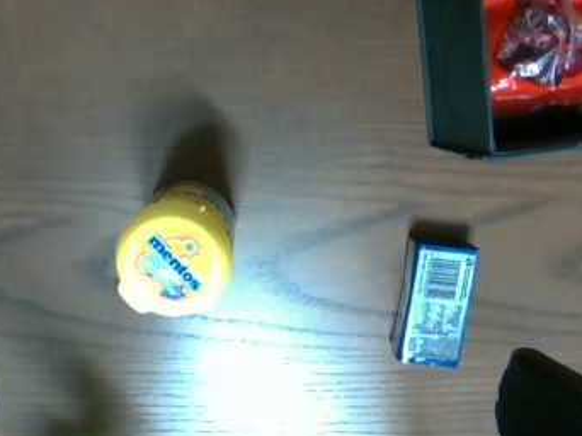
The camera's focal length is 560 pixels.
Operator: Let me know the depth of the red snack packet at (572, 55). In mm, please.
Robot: approx. 283 mm
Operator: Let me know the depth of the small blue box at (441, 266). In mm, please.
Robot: approx. 331 mm
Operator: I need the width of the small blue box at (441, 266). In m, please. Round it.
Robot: approx. 0.04 m
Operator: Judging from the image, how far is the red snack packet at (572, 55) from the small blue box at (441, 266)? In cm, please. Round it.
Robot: approx. 14 cm
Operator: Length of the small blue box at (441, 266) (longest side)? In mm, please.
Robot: approx. 76 mm
